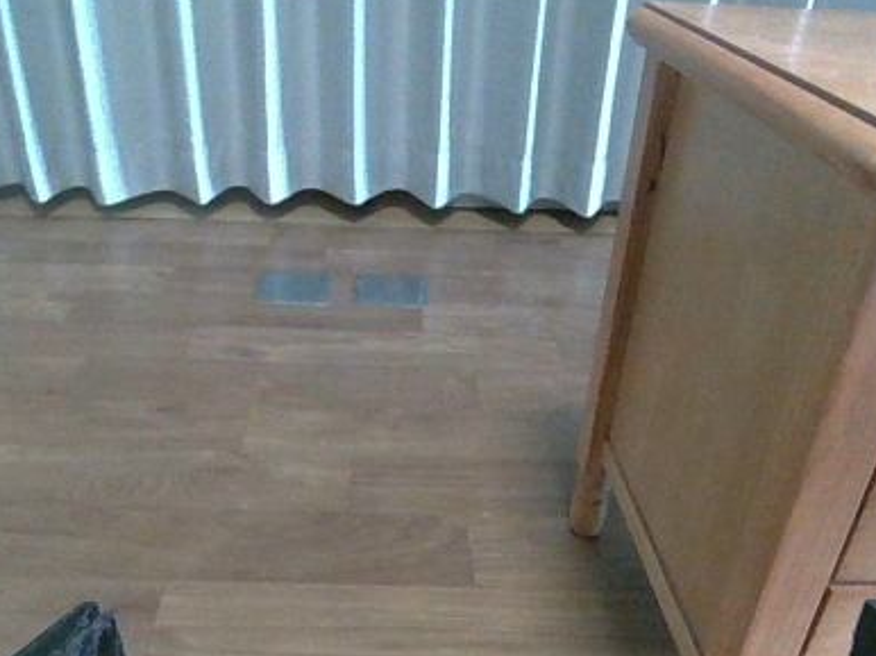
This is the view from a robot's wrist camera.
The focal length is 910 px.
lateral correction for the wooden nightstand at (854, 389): right
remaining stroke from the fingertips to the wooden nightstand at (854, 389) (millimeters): 323
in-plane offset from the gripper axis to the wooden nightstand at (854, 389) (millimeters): 219 to the right, 127 down
